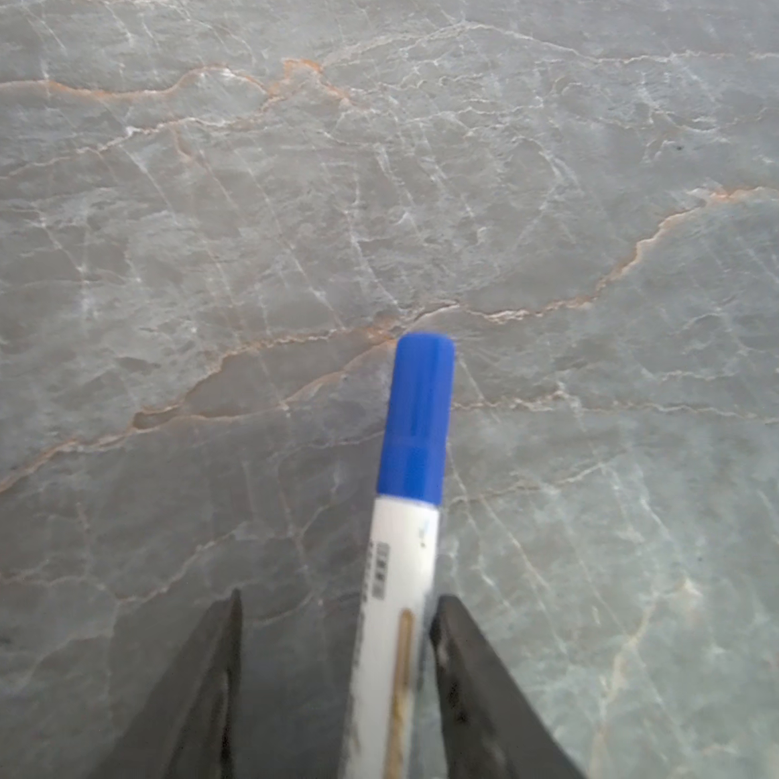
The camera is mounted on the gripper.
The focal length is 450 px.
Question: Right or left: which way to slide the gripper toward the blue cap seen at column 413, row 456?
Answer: right

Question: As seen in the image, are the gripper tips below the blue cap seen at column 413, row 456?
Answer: yes

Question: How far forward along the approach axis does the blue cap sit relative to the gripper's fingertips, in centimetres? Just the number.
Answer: 1.3

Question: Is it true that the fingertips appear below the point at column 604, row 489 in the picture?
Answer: yes

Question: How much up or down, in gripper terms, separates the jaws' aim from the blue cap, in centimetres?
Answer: up: 3.2

